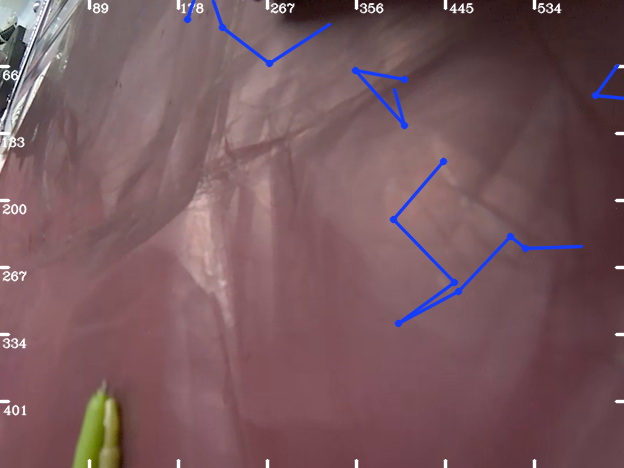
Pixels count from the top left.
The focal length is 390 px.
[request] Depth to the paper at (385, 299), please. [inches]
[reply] 2 inches.
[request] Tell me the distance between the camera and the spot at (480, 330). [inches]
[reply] 2 inches.
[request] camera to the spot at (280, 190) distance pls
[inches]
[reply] 3 inches.
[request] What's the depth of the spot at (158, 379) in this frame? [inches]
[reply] 3 inches.
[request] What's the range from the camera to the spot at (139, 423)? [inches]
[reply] 3 inches.
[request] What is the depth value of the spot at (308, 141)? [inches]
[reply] 3 inches.
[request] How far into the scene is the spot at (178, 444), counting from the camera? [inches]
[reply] 3 inches.
